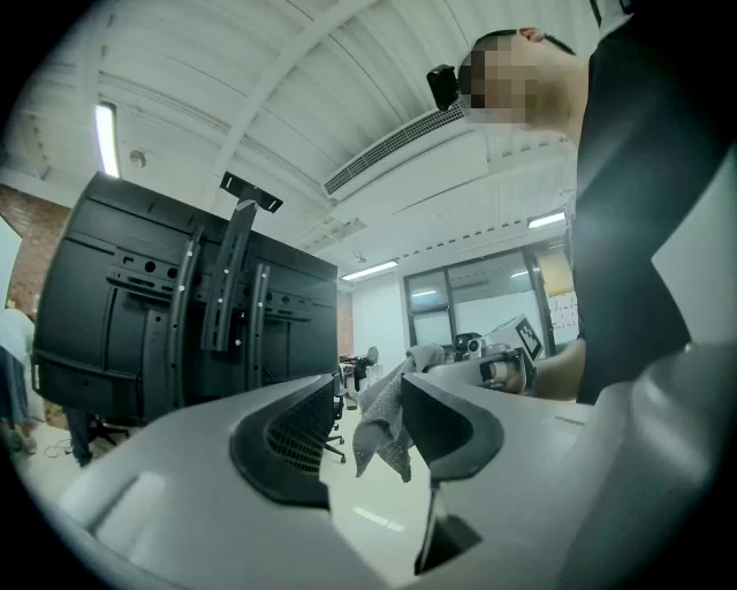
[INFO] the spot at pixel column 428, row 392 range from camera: 8.4 cm.
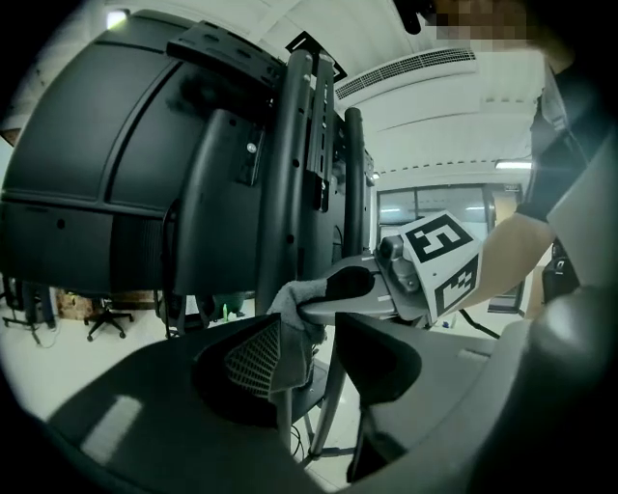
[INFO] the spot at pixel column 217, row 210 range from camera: 19.0 cm.
